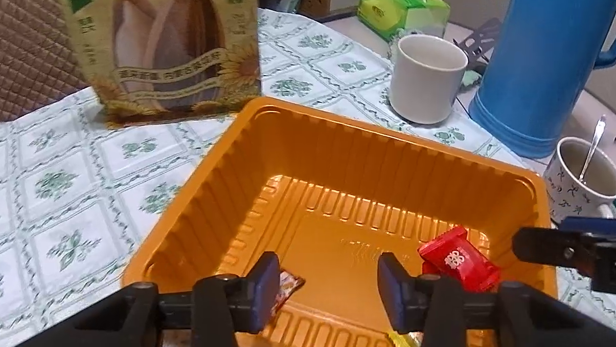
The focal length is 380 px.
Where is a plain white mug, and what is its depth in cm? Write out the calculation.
Position in the image: (425, 77)
Opposite edges: (391, 75), (461, 84)
Span in pixels = sqrt((461 - 391)**2 + (84 - 75)**2) = 71 px
Real span ~ 8.1 cm
Depth = focal length * real span / span in pixels = 380 * 8.1 / 71 = 43.4 cm
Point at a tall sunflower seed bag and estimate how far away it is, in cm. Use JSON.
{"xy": [161, 13], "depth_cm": 30.7}
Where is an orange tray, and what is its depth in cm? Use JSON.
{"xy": [289, 130], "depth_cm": 34.0}
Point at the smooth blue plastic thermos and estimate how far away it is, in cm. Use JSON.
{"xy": [565, 13], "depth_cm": 31.9}
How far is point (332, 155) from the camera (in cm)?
34.0
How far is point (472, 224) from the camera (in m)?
0.336
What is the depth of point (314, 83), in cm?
48.8
